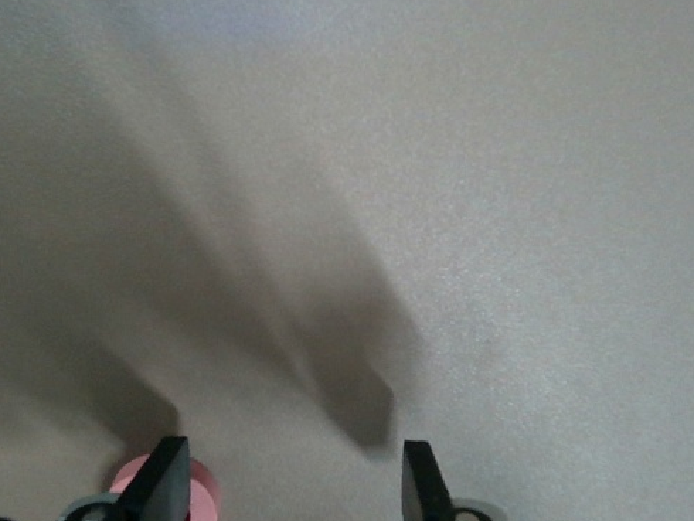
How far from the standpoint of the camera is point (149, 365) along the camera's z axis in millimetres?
151

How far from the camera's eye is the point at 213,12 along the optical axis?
130 mm

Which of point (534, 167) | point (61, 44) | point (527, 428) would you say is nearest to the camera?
point (61, 44)

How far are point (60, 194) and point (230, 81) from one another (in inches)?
2.04

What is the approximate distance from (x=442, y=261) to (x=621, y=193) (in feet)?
0.172

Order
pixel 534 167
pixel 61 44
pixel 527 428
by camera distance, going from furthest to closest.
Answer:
pixel 527 428 > pixel 534 167 > pixel 61 44

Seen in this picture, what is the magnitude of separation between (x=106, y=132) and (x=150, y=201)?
20 mm

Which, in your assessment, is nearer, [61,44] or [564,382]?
[61,44]

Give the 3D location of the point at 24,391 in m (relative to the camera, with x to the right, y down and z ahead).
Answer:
(-0.090, 0.037, 0.149)

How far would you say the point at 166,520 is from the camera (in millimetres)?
133

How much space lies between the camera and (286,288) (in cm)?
15.0

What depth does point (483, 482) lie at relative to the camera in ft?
0.569

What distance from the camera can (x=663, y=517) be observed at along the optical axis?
184 mm

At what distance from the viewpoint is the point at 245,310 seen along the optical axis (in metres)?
0.150

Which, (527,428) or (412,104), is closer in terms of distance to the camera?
(412,104)

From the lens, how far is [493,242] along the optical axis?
0.502ft

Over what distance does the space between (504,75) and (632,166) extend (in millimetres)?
44

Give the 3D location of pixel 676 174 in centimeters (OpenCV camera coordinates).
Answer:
(9.0, -2.3, 15.3)

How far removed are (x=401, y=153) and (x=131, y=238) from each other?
0.074 metres

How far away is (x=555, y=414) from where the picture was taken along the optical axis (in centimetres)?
16.9

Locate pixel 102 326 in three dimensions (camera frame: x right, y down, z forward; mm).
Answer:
(-67, 18, 147)

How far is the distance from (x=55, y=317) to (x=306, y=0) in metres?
0.105
